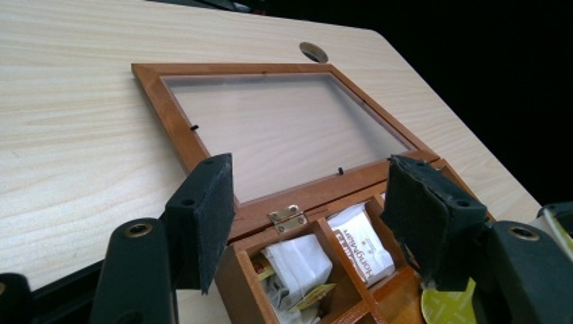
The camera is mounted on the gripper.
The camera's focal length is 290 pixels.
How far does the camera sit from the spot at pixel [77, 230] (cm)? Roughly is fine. 18
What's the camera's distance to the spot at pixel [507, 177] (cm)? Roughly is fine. 47
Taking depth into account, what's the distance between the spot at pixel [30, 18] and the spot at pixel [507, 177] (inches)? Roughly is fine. 25
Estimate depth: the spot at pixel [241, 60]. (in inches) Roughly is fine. 14
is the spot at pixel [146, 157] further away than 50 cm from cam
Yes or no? no
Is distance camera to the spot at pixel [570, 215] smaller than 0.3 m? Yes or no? yes
